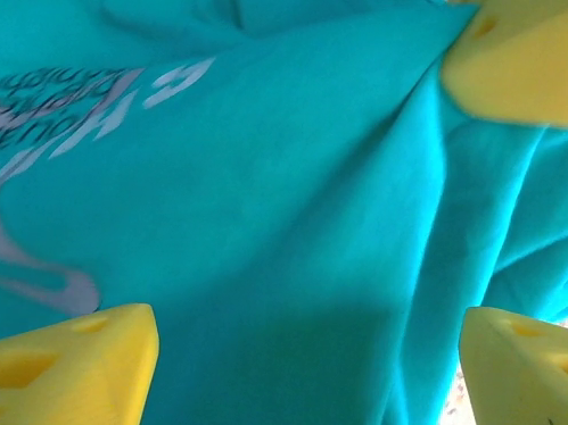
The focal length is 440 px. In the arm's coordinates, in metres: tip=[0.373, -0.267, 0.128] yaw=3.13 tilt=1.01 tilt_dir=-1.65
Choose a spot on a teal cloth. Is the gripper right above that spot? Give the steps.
Teal cloth: at (199, 123)
Going straight down, the gripper lands at: (300, 342)
Gap right in the picture ≈ -0.028 m
Gap up in the picture ≈ 0.049 m
Picture right, in the arm's axes = (cos(yaw), sin(yaw)) = (cos(3.13), sin(3.13)) = (-1.000, 0.012)
Picture up, in the arm's axes = (-sin(yaw), cos(yaw)) = (-0.012, -1.000)
Move = gap right × picture right + gap up × picture up = -0.028 × (-1.000, 0.012) + 0.049 × (-0.012, -1.000) = (0.027, -0.049) m
Goal = tip + move = (0.373, -0.267) + (0.027, -0.049) = (0.400, -0.316) m
Distance to move = √(0.027² + (-0.049)²) = 0.056 m
Lined up (within 0.02 m)? 0.056 ≥ 0.02, so no
